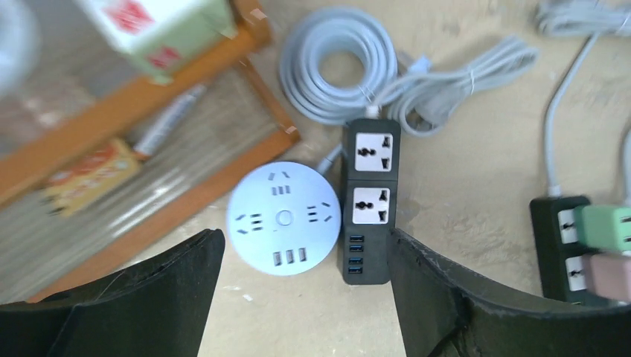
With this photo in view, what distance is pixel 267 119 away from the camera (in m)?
0.340

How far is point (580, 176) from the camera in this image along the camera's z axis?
37.4cm

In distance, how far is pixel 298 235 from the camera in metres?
0.306

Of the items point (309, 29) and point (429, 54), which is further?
point (429, 54)

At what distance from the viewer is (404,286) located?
0.388 feet

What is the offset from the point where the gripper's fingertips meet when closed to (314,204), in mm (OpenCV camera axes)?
(2, -3, 162)

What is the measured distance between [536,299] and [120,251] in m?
0.325

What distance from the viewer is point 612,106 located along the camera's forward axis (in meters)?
0.386

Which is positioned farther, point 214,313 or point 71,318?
point 214,313

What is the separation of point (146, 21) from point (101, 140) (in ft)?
0.232

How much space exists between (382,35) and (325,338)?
1.037ft

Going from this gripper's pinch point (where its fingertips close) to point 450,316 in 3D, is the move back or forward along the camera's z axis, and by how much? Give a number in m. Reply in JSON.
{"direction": "back", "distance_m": 0.070}

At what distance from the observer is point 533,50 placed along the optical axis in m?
0.337

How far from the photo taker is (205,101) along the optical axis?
0.335 m

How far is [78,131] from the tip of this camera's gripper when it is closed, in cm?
13.4

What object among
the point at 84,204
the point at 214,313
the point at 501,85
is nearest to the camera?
the point at 84,204

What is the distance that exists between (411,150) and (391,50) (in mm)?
107

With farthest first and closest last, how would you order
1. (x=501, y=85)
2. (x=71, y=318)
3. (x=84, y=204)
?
(x=501, y=85) > (x=84, y=204) > (x=71, y=318)

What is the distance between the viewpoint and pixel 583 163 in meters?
0.376

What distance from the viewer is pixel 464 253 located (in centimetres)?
35.2

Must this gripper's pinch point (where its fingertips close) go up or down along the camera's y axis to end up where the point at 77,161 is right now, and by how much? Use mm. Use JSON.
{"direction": "up", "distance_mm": 36}

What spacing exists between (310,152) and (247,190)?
81 millimetres

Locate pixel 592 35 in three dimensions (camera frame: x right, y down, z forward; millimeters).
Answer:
(335, -180, 390)

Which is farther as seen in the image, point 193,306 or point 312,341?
point 312,341

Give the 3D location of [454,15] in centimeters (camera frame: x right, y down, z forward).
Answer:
(15.8, -19.5, 37.3)

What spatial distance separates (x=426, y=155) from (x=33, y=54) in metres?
0.333

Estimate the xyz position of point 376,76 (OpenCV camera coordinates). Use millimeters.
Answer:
(56, -104, 318)
